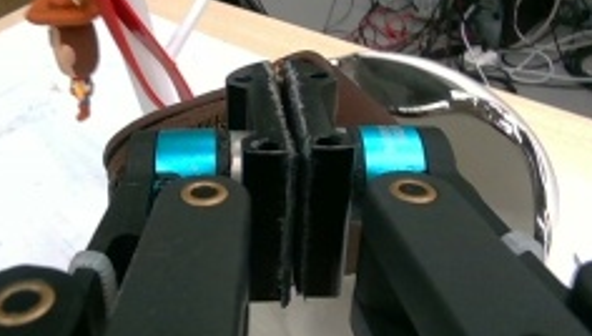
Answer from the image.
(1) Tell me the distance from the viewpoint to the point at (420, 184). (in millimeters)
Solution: 78 mm
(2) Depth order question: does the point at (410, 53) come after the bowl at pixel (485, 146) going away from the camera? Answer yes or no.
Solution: yes
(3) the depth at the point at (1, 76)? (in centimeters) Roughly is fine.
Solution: 47 cm
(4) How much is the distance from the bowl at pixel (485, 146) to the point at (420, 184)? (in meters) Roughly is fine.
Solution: 0.11 m
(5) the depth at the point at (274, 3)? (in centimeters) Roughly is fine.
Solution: 196 cm
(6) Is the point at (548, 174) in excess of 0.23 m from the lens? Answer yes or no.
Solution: no
